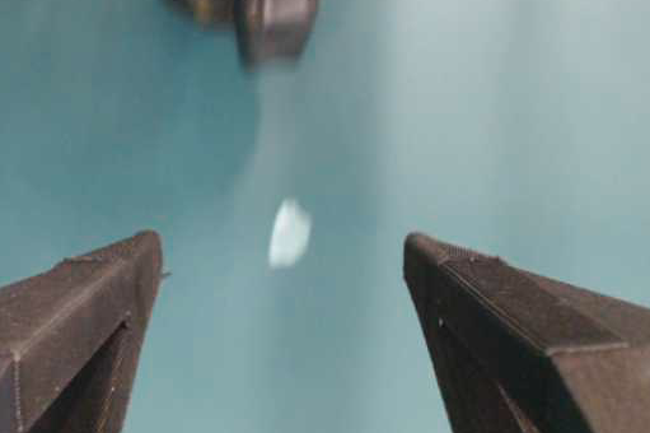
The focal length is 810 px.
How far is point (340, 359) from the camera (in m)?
0.259
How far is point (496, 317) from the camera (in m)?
0.116
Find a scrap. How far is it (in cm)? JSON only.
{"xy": [286, 233], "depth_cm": 26.5}
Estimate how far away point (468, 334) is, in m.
0.129
